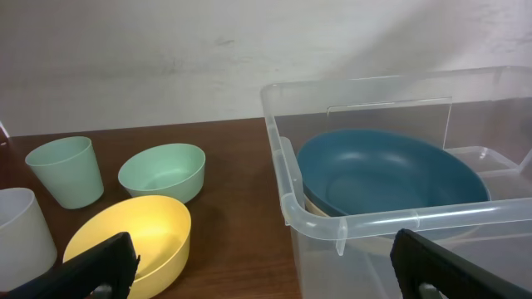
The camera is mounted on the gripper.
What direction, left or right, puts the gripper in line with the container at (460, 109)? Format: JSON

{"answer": "right"}

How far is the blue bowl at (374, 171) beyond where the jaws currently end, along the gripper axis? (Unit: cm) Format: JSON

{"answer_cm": 25.6}

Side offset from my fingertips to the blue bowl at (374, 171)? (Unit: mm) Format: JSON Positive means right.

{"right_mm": 151}

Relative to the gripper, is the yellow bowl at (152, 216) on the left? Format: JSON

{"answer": true}

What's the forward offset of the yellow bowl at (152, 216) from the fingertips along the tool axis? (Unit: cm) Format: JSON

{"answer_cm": 17.9}

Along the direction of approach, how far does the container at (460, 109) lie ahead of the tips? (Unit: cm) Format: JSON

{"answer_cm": 32.6}

